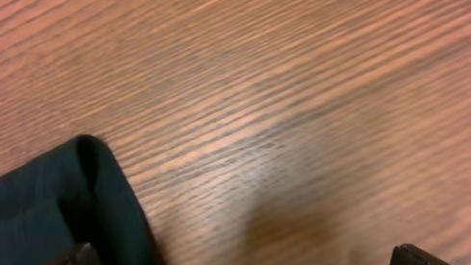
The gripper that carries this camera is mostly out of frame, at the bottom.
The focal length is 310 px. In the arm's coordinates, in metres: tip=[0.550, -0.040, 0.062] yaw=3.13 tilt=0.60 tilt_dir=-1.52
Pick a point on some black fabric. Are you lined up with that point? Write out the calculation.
Black fabric: at (61, 204)
Spot straight below the gripper: (249, 236)
Gap right in the image ≈ -0.098 m
Gap up in the image ≈ 0.015 m
Image right, in the arm's axes = (cos(yaw), sin(yaw)) = (cos(3.13), sin(3.13)) = (-1.000, 0.012)
Image up, in the arm's axes = (-sin(yaw), cos(yaw)) = (-0.012, -1.000)
Move = gap right × image right + gap up × image up = -0.098 × (-1.000, 0.012) + 0.015 × (-0.012, -1.000) = (0.098, -0.016) m
Target = tip + move = (0.550, -0.040) + (0.098, -0.016) = (0.648, -0.056) m
Distance to move = √(0.098² + (-0.016)²) = 0.099 m
Lined up (within 0.02 m)? 0.099 ≥ 0.02, so no
